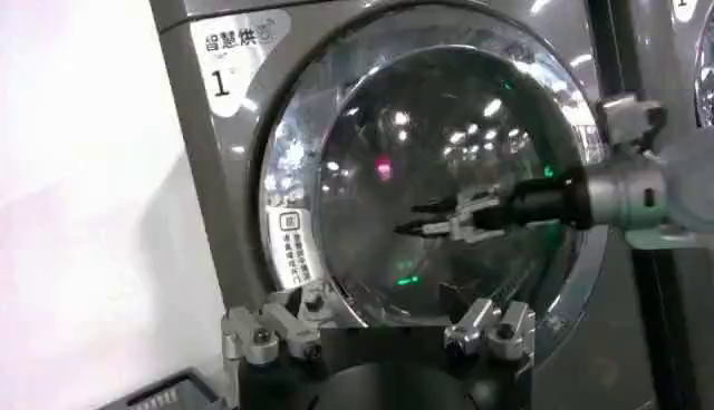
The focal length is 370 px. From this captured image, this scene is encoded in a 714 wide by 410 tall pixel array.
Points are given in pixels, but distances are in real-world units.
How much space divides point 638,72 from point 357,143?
534mm

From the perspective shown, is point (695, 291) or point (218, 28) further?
point (695, 291)

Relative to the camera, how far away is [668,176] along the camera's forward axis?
0.33 meters

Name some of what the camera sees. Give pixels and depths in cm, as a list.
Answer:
- dryer door (368, 145): 53.3 cm

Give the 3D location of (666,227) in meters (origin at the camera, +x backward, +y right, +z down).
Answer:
(-0.347, 0.293, 0.017)

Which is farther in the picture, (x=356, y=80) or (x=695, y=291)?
(x=695, y=291)

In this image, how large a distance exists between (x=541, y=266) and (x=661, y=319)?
324 mm

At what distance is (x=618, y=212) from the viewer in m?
0.35

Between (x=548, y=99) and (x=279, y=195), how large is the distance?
1.409ft

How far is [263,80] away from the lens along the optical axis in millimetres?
474

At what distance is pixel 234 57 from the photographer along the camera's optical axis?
466 millimetres

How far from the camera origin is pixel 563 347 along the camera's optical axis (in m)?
0.67

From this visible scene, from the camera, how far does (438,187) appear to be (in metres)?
0.57

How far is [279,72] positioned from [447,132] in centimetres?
26.4

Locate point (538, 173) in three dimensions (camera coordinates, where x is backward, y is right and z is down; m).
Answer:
(-0.600, 0.295, -0.060)

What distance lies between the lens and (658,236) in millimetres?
353

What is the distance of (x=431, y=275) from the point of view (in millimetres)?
588
